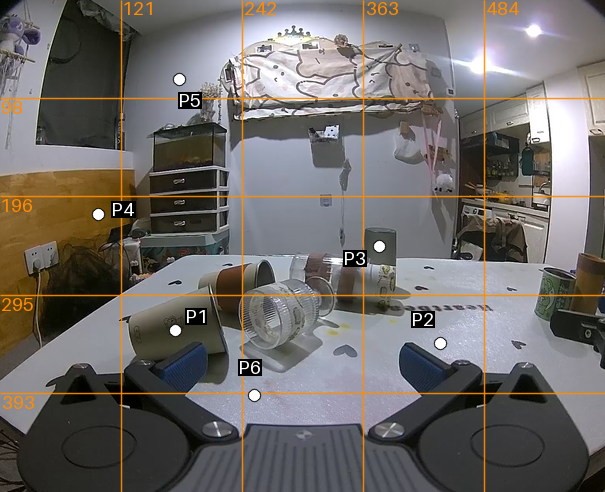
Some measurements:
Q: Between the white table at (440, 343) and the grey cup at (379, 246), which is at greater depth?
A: The grey cup.
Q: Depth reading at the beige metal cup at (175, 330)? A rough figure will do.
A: About 270 mm.
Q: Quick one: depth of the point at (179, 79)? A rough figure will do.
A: About 1270 mm.
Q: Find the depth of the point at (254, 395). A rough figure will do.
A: About 246 mm.
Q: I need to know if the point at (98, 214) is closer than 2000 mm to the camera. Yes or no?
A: Yes.
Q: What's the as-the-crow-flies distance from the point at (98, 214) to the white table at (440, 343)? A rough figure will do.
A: About 1359 mm.
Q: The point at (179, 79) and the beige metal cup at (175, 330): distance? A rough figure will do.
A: About 1499 mm.
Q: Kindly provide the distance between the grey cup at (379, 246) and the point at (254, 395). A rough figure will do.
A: About 358 mm.
